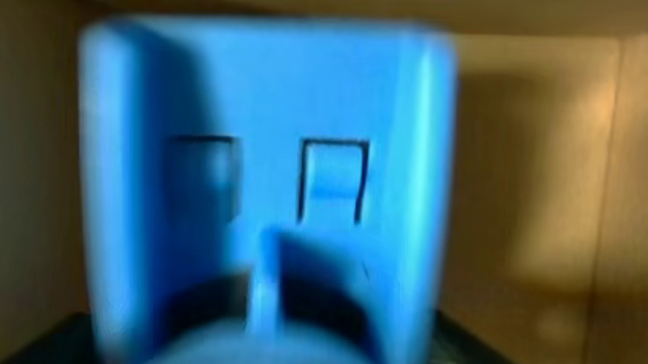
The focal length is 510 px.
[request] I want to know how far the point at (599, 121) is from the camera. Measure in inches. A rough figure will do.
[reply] Somewhere near 6 in.
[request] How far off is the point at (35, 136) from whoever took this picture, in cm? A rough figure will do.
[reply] Around 9 cm.
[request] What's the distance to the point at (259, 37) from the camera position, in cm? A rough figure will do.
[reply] Depth: 8 cm.
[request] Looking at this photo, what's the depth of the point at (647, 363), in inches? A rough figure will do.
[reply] It's 5 in away.
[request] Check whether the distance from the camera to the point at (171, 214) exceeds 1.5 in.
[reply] Yep.
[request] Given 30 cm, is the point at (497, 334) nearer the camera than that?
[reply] Yep.
